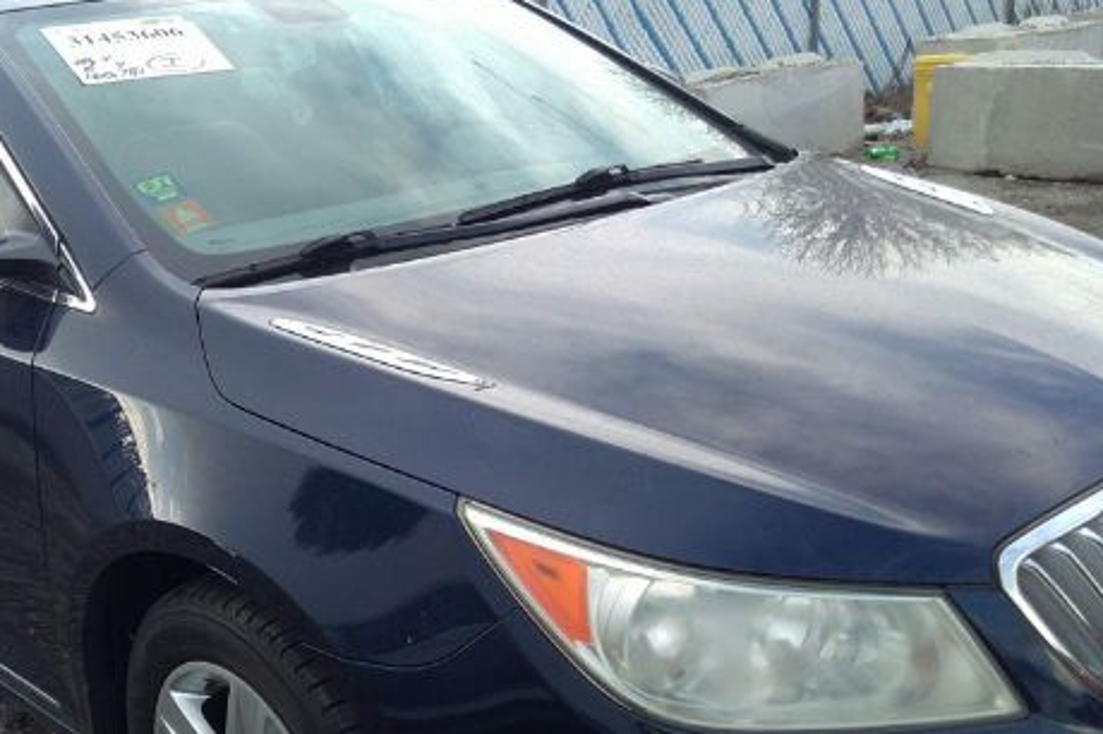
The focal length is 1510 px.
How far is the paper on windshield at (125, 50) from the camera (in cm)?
289.5
